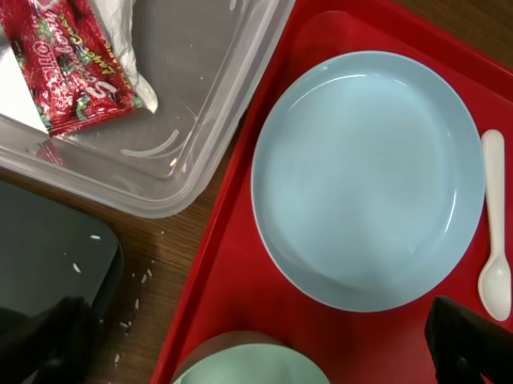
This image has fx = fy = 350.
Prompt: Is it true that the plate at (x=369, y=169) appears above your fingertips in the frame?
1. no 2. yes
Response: 2

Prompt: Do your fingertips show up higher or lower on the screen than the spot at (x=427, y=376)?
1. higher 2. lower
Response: 1

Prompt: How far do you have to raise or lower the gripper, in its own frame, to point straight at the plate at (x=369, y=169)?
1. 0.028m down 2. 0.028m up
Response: 1

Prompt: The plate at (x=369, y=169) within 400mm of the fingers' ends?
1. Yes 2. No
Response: 1

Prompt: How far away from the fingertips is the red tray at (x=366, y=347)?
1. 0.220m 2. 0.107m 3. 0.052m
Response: 1

